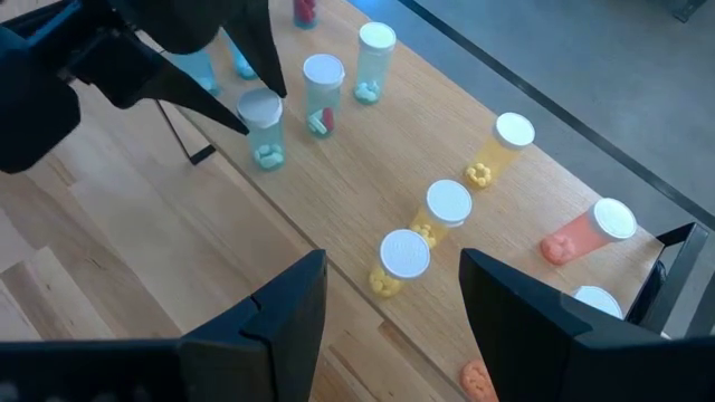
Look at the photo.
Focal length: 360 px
1. Suppose someone nudged the yellow bottle seen at x=512, y=132 farther from the gripper. In the camera's view, would it shift left or right?
A. right
B. left
A.
2. Reading the photo as a north-up map, which of the pink bottle seen at x=604, y=225 or the yellow bottle seen at x=512, y=132 would you reach first when walking in from its northern edge?
A. the pink bottle
B. the yellow bottle
B.
3. Pushing it toward the image centre, which direction does the pink bottle seen at x=604, y=225 go: right or left?
A. left
B. right
A.
4. If the items were numbered upward starting from the bottom of the picture, which of the yellow bottle seen at x=512, y=132 or the pink bottle seen at x=604, y=225 gets the smaller number?
A. the pink bottle
B. the yellow bottle
A.
